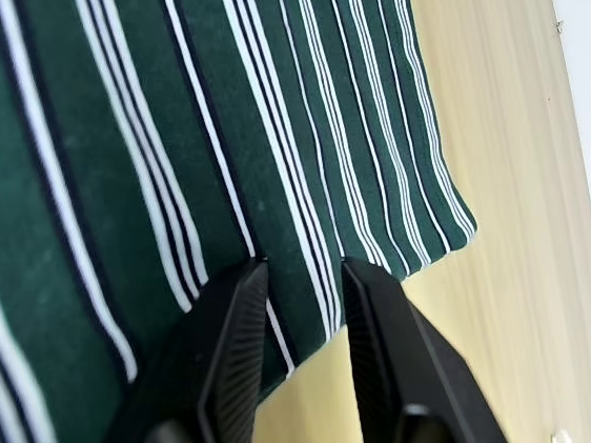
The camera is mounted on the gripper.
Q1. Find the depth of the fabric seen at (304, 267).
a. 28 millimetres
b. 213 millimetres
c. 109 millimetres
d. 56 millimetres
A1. c

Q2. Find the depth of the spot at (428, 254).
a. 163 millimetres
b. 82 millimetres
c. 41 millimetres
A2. a

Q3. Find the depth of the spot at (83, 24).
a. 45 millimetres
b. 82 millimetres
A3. b

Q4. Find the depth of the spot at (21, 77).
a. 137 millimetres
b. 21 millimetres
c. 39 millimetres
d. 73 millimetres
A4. d

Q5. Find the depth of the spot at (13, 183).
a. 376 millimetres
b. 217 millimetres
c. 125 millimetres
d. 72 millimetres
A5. d

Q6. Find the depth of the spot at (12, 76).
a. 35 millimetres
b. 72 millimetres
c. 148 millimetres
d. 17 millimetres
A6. b

